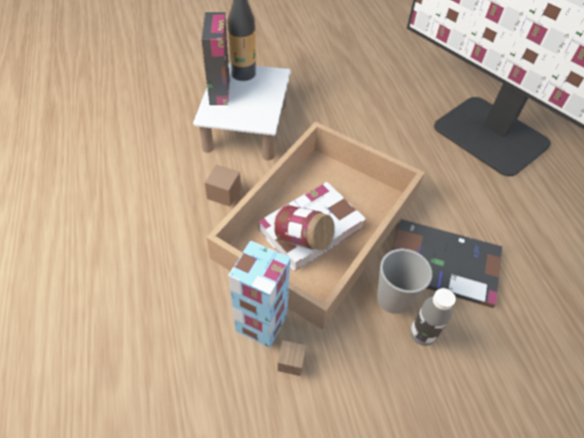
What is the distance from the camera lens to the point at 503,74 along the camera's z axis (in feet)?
3.654

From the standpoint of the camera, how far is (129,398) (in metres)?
0.826

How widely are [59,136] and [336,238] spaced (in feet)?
2.337

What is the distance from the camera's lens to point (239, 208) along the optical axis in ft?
3.215

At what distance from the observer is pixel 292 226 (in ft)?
3.005

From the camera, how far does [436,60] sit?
139.6cm

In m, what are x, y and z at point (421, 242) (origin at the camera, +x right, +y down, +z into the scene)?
(0.253, 0.047, 1.023)

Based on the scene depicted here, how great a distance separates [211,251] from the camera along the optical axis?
97.0 cm

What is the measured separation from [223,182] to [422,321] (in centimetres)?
47.2

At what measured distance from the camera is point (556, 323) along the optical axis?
947 millimetres

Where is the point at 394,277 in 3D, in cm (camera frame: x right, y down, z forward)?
(18.8, 10.9, 95.6)

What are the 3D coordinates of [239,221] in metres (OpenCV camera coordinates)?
(-0.106, 0.006, 1.004)

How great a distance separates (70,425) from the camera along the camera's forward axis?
0.795 meters

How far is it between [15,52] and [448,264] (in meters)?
1.268

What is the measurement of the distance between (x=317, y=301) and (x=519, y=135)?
68.1 centimetres

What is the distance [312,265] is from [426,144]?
0.434 m

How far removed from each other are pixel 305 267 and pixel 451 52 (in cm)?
60.5

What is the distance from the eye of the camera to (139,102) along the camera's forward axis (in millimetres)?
1263
